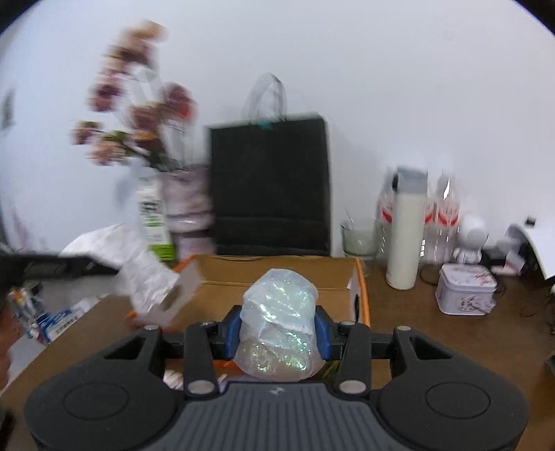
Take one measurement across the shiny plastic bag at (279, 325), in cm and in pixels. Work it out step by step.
Physical size ≈ 3.4 cm
Opposite edges: (242, 320), (314, 330)
Size in pixels = √((314 - 242)² + (330 - 320)²) = 73 px
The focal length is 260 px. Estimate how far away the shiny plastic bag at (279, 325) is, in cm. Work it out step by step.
Depth = focal length · physical size / size in pixels = 260 · 3.4 / 73 = 12.1 cm
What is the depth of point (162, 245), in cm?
64.9
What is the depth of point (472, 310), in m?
0.352
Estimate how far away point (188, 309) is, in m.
0.451
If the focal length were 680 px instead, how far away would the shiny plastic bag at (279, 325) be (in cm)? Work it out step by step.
Depth = focal length · physical size / size in pixels = 680 · 3.4 / 73 = 31.7 cm
